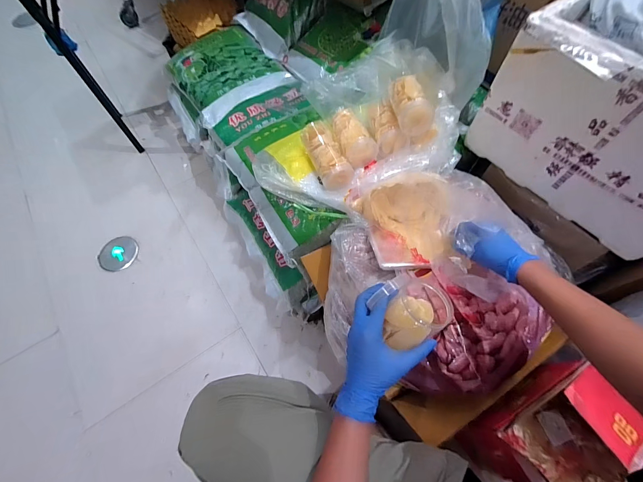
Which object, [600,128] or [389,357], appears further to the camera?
[600,128]

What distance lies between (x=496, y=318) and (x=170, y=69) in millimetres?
1319

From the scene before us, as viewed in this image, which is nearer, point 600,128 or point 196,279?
point 600,128

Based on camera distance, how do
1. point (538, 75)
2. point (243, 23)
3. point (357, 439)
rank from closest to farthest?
point (357, 439) < point (538, 75) < point (243, 23)

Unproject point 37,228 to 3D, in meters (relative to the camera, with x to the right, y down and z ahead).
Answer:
(-1.225, -0.055, 1.263)

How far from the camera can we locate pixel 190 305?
1176 millimetres

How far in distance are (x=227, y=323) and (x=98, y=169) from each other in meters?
1.013

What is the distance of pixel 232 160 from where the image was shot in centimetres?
81.7

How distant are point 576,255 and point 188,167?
5.008 feet

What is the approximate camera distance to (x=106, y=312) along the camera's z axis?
3.645 ft

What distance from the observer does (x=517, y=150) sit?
0.663m

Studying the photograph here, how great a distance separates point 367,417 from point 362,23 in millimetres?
1083

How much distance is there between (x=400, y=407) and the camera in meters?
0.654

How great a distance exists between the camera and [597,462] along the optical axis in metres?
0.555

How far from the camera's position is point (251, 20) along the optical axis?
1.128 meters

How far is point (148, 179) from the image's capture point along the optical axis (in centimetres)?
140.8

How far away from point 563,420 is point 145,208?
1580mm

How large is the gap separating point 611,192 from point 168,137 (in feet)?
5.567

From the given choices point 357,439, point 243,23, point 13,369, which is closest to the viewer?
point 357,439

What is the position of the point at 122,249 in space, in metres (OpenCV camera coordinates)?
(-0.853, 0.037, 1.257)

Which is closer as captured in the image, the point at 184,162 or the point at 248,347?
the point at 248,347

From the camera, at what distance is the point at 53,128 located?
139.0 centimetres

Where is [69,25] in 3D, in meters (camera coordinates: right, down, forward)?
(-1.440, -1.233, 1.673)
